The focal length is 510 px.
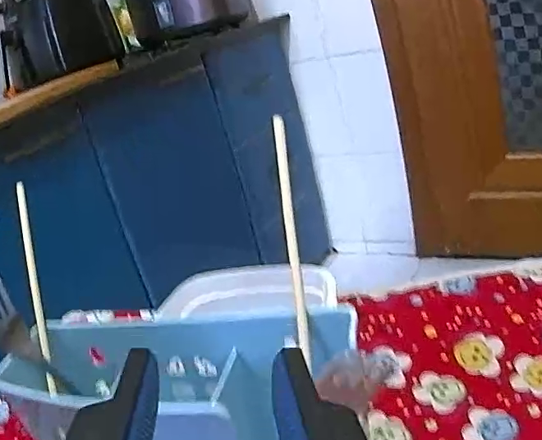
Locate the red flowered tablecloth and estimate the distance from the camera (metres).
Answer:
[497,405], 0.315 metres

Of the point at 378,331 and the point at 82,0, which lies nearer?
the point at 378,331

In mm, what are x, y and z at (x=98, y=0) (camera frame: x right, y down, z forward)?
(-385, -514, 1037)

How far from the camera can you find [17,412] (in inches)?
9.49

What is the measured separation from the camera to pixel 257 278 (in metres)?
0.404

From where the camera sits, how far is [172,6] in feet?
3.858

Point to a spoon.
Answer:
[363, 367]

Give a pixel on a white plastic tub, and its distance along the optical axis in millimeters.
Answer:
[252,282], 405 millimeters

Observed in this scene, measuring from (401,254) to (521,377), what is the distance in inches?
51.38

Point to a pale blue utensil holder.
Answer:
[195, 380]

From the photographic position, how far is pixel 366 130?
146.7 cm

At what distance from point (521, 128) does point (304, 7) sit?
0.693m

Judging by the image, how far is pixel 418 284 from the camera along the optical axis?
0.442 meters

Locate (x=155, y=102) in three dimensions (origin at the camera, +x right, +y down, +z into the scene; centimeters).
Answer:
(-22.9, -23.9, 97.5)

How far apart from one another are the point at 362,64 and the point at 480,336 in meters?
1.138

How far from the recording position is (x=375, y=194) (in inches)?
61.38

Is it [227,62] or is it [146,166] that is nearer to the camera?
[146,166]

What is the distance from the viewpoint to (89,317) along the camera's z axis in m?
0.535

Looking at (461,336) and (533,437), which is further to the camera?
(461,336)

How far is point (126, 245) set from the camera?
3.010 ft

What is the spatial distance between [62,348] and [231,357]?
0.113m
